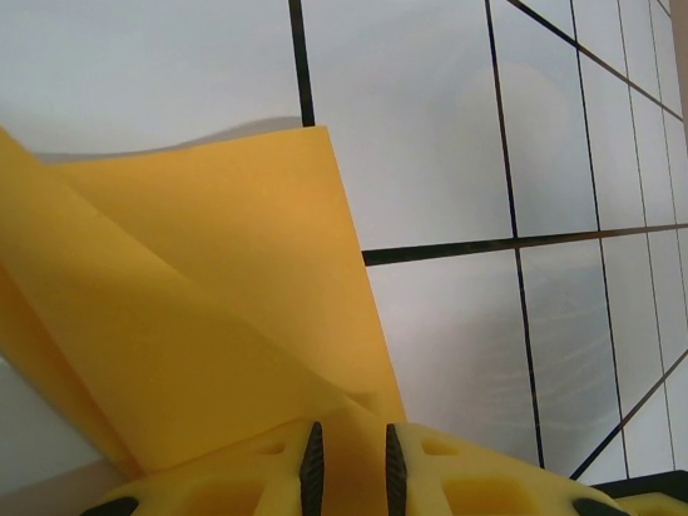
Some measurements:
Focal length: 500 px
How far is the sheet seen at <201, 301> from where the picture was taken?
Approx. 8.8cm.

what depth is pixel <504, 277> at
Approx. 17.7cm.

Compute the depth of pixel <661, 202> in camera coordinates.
Approx. 36.9cm.

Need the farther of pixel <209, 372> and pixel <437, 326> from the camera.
Pixel <437, 326>.

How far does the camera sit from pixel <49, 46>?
Approx. 7.6cm.

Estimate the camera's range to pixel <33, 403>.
Approx. 7.0cm.

